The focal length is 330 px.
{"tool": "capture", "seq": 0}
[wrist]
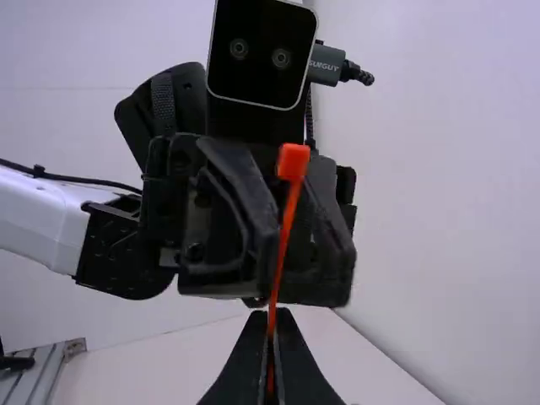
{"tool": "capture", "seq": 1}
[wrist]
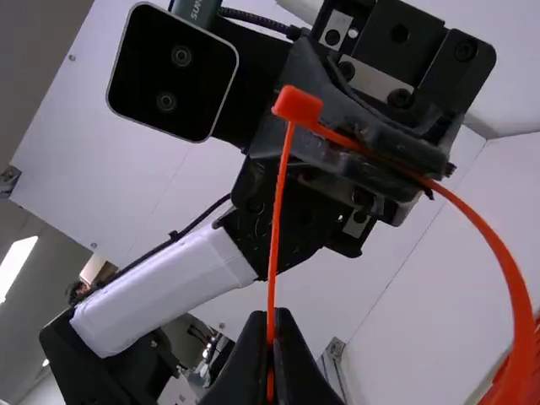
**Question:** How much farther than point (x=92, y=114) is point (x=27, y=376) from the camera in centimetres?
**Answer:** around 219.3 centimeters

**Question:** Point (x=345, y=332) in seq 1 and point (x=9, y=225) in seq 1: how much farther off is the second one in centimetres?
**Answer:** around 151.3 centimeters

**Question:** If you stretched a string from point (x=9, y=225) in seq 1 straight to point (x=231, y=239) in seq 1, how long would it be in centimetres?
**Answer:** around 283.2 centimeters

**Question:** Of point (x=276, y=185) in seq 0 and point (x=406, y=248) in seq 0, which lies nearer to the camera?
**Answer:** point (x=276, y=185) in seq 0

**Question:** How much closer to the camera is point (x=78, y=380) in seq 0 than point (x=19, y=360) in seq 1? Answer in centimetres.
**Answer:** 230.5 centimeters

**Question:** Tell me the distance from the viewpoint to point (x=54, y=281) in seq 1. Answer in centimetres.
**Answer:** around 294.6 centimeters

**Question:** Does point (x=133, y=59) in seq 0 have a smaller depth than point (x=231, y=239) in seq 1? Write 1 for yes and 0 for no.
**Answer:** 0

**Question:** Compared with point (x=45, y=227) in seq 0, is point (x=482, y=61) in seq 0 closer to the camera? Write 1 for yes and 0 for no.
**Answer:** 0

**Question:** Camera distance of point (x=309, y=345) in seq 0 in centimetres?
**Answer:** around 76.5 centimeters

